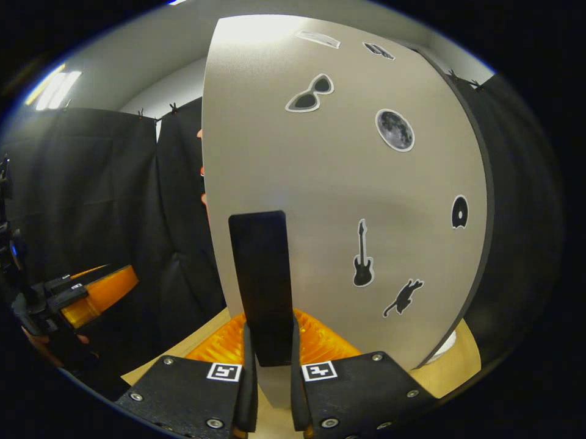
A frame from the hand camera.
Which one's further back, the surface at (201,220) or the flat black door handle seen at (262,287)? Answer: Probably the surface at (201,220).
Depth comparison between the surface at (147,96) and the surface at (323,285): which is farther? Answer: The surface at (147,96) is more distant.
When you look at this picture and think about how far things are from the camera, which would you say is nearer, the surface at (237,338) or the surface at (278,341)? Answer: It's the surface at (237,338).
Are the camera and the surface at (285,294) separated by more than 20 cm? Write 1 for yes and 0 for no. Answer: 0
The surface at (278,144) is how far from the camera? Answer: Maybe 13.1 cm.
